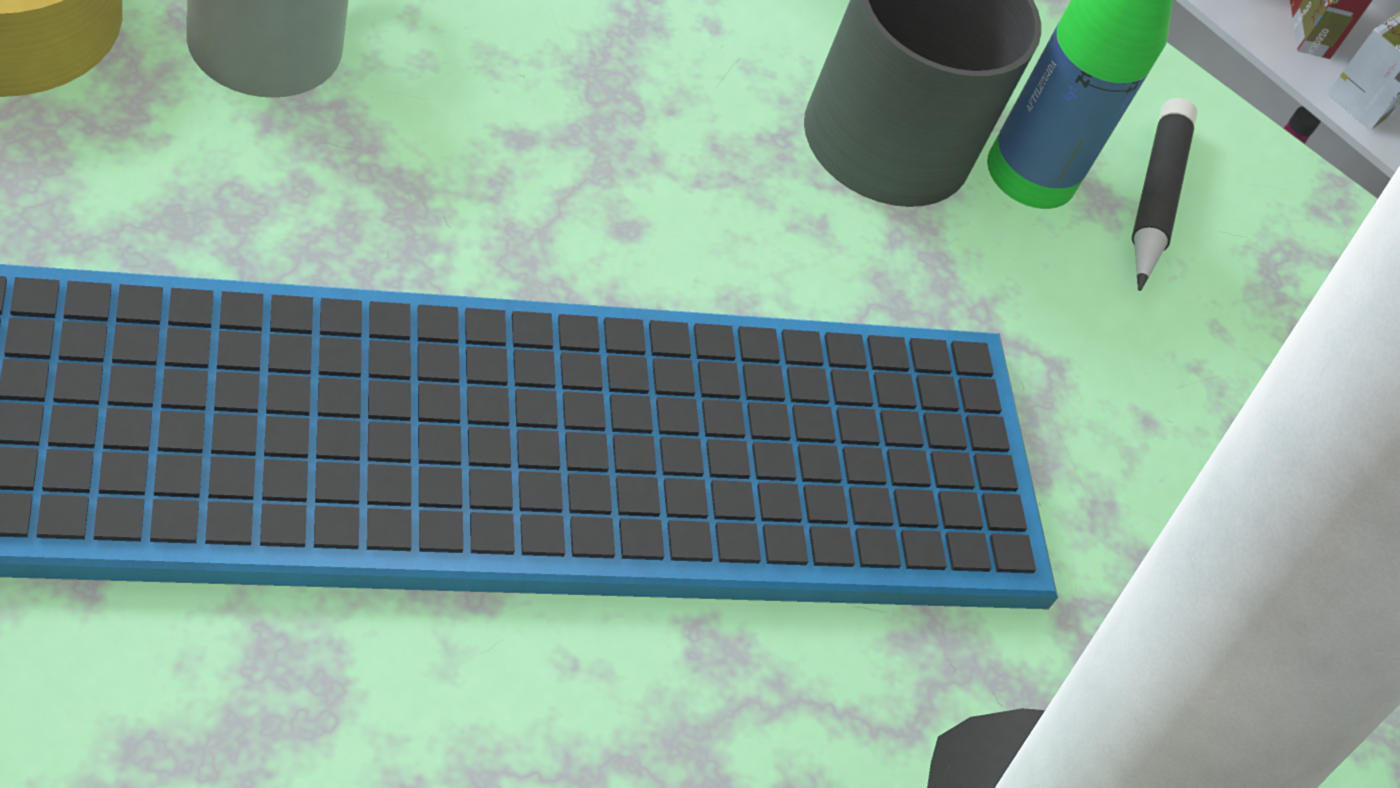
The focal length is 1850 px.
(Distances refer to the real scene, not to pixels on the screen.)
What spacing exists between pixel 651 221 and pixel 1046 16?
272 millimetres

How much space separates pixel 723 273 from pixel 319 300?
17.8 cm

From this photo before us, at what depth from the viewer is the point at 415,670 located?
669 millimetres

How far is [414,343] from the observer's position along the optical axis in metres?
0.732

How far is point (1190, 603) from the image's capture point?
397 millimetres

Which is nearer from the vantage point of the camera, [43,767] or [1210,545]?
[1210,545]

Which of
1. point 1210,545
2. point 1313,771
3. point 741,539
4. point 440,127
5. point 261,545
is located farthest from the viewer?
point 440,127

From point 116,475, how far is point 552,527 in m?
0.159

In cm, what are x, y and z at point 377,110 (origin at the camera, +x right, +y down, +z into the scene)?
(-14.2, -12.4, 81.4)

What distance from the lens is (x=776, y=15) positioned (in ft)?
2.983

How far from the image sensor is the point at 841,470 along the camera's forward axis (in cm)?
74.7

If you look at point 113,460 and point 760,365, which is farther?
point 760,365

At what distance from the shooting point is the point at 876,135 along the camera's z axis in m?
0.825

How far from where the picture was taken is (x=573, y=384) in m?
0.736

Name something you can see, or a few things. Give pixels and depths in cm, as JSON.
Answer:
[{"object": "marker", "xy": [1162, 185], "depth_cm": 88.0}]

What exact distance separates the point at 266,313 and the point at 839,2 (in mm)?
353

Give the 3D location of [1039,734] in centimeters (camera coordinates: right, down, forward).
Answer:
(9.0, 9.1, 49.4)

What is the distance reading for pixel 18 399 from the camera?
26.64 inches
